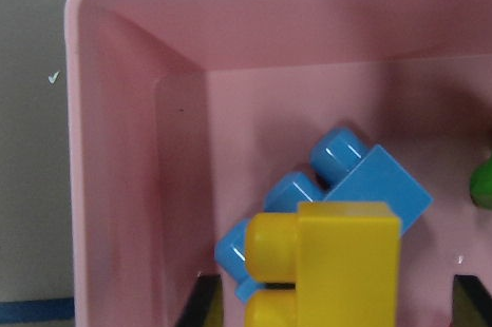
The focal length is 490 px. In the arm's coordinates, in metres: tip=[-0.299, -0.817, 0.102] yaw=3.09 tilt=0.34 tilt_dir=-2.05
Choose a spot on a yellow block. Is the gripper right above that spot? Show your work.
Yellow block: pixel (336, 248)
Where the gripper would land: (342, 291)
Gap right in the picture ≈ -0.006 m
Gap up in the picture ≈ 0.016 m
Picture right, in the arm's axes = (cos(yaw), sin(yaw)) = (cos(3.09), sin(3.09)) = (-0.999, 0.052)
Picture up, in the arm's axes = (-sin(yaw), cos(yaw)) = (-0.052, -0.999)
Move = gap right × picture right + gap up × picture up = -0.006 × (-0.999, 0.052) + 0.016 × (-0.052, -0.999) = (0.005, -0.016) m
Target = tip + move = (-0.299, -0.817) + (0.005, -0.016) = (-0.294, -0.833) m
Distance to move = √(0.005² + (-0.016)²) = 0.017 m
Lined up (within 0.02 m)? 0.017 < 0.02, so yes
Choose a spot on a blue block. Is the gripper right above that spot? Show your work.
Blue block: pixel (357, 172)
Where the gripper would land: (342, 291)
Gap right in the picture ≈ 0.022 m
Gap up in the picture ≈ 0.044 m
Picture right, in the arm's axes = (cos(yaw), sin(yaw)) = (cos(3.09), sin(3.09)) = (-0.999, 0.052)
Picture up, in the arm's axes = (-sin(yaw), cos(yaw)) = (-0.052, -0.999)
Move = gap right × picture right + gap up × picture up = 0.022 × (-0.999, 0.052) + 0.044 × (-0.052, -0.999) = (-0.024, -0.043) m
Target = tip + move = (-0.299, -0.817) + (-0.024, -0.043) = (-0.323, -0.860) m
Distance to move = √((-0.024)² + (-0.043)²) = 0.049 m
Lined up (within 0.02 m)? 0.049 ≥ 0.02, so no
